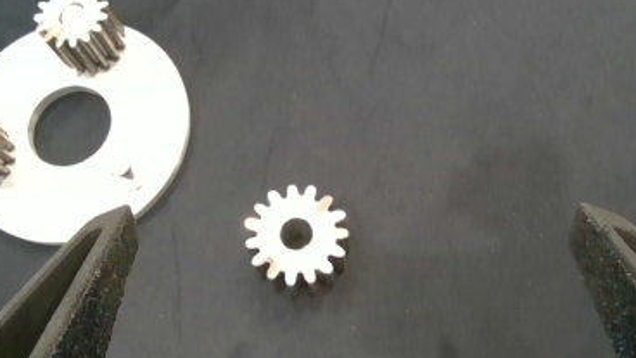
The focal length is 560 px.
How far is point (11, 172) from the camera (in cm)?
31.9
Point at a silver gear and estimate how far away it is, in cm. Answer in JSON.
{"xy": [80, 28], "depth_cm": 30.4}
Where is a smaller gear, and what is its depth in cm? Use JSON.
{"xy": [299, 230], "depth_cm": 28.2}
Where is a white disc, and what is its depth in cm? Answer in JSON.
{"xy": [49, 196], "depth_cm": 31.4}
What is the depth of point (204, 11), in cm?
34.2
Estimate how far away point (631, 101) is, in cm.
30.5
